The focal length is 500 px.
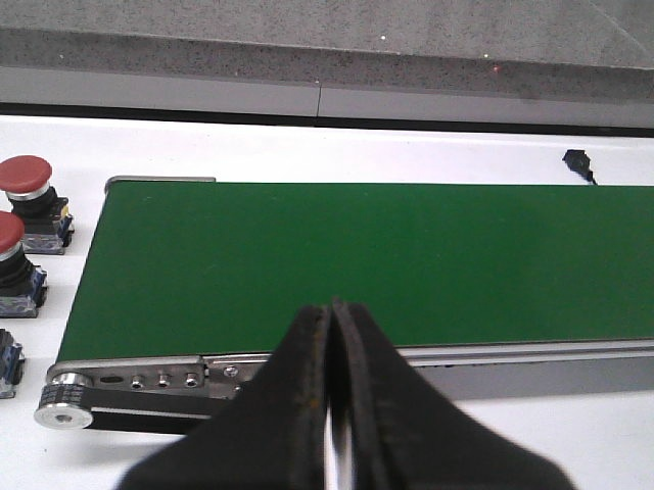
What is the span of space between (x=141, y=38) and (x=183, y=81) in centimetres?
5.7

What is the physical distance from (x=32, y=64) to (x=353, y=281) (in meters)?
0.395

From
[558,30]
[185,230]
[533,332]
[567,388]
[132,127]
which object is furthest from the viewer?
[558,30]

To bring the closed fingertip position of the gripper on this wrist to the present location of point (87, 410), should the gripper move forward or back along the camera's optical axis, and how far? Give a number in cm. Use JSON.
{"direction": "forward", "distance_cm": 14.3}

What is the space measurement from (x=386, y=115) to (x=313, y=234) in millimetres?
271

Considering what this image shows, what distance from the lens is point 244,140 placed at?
1.780 ft

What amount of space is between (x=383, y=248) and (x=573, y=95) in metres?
0.366

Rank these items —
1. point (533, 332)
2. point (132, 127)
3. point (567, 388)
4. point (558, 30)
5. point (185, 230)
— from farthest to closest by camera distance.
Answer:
point (558, 30) > point (132, 127) > point (567, 388) > point (185, 230) > point (533, 332)

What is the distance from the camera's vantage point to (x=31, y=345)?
0.351 metres

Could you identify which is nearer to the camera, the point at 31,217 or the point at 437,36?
the point at 31,217

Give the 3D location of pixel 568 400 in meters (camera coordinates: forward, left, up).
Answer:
(0.367, -0.174, -0.128)

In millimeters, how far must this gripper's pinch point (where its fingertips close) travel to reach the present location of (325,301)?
204

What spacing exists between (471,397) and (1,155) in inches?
18.37

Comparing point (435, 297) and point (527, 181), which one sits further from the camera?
point (527, 181)

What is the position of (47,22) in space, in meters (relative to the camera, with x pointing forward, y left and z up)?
(0.476, 0.262, 0.189)

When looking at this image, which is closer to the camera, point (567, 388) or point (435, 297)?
point (435, 297)

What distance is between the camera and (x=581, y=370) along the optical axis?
1.270ft

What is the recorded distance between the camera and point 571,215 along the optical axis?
16.05 inches

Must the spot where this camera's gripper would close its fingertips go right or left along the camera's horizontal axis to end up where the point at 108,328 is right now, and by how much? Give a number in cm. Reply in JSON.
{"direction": "left", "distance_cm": 12.4}

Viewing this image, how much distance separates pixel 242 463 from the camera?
2.16 inches

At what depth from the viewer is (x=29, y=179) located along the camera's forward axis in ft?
1.177

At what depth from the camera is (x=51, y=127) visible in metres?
0.520

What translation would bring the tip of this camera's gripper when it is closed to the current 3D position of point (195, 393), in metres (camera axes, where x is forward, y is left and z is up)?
(0.173, 0.075, -0.064)

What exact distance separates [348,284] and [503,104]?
0.362 meters

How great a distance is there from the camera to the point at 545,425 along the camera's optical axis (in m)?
0.352

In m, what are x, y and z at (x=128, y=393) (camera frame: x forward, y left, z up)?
(0.270, 0.106, -0.090)

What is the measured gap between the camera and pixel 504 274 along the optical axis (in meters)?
0.352
